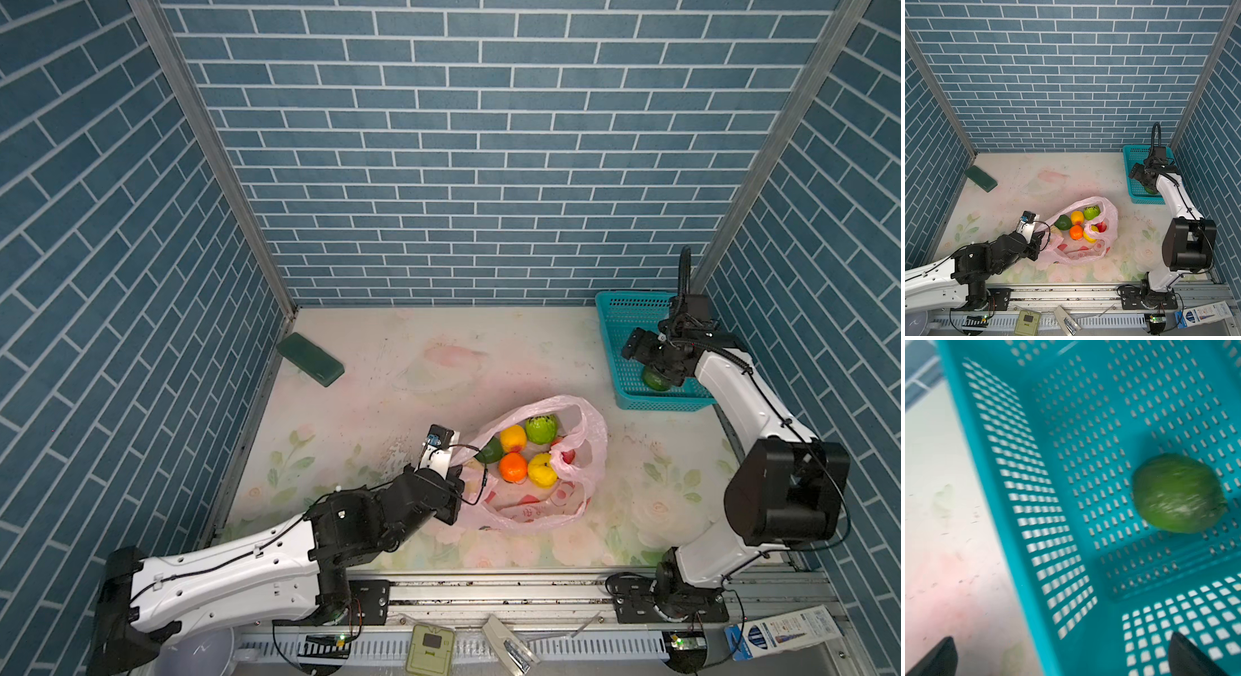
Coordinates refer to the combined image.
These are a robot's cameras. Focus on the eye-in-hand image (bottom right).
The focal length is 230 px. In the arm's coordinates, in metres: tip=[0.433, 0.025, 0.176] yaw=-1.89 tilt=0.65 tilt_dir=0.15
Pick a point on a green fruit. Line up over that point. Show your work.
Green fruit: at (1179, 492)
Spot straight below the gripper: (1105, 580)
Gap right in the image: about 0.067 m
Gap up in the image: about 0.075 m
Image right, in the arm's axes = (cos(yaw), sin(yaw)) = (cos(-1.89), sin(-1.89)) = (-0.314, -0.949)
Image up, in the arm's axes = (-sin(yaw), cos(yaw)) = (0.949, -0.314)
Move = gap right * image right + gap up * image up = 0.067 * (-0.314, -0.949) + 0.075 * (0.949, -0.314) = (0.050, -0.087) m
New position = tip + move = (0.433, 0.025) + (0.050, -0.087) = (0.483, -0.062) m
Length of the move = sqrt(0.050^2 + (-0.087)^2) = 0.100 m
Lined up to begin with (within 0.02 m)? 0.100 >= 0.02, so no
